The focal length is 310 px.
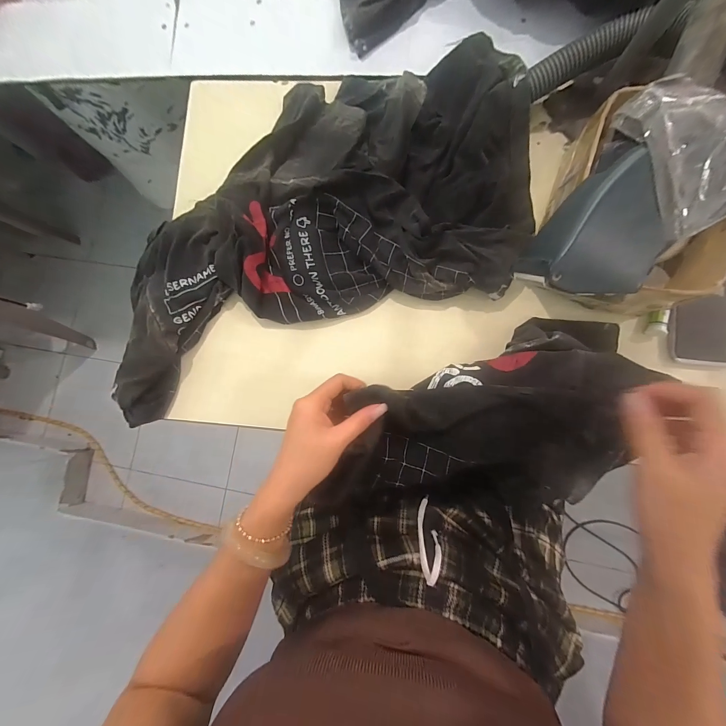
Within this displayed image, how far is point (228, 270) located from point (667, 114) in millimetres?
423

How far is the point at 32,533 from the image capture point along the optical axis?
0.859 meters

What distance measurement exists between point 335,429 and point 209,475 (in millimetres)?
1248

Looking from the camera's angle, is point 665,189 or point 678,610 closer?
point 665,189

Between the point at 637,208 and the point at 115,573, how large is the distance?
147.3 cm

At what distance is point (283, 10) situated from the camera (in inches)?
18.97

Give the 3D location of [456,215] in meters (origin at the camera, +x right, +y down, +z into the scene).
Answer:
(0.125, -0.195, 0.412)

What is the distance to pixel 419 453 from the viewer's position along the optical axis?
0.382 meters

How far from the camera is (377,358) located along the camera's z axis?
449 mm

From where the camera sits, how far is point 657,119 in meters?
0.147

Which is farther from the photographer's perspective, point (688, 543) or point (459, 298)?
point (459, 298)

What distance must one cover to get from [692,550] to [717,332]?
324 millimetres

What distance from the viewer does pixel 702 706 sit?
0.219m

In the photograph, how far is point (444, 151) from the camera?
43.4cm

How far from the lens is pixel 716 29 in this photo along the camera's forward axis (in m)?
0.164

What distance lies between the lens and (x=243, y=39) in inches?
19.18

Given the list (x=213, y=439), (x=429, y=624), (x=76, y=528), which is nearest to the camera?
(x=429, y=624)

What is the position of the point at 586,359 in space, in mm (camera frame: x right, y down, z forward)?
(246, -4, 343)

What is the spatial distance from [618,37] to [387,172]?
0.296m

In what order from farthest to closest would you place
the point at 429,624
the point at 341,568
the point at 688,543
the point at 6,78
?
the point at 6,78 → the point at 341,568 → the point at 429,624 → the point at 688,543

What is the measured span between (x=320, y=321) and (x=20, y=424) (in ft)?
5.165

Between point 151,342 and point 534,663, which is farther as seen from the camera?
point 151,342

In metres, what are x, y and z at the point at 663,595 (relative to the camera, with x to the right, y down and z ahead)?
(0.225, 0.174, 0.233)
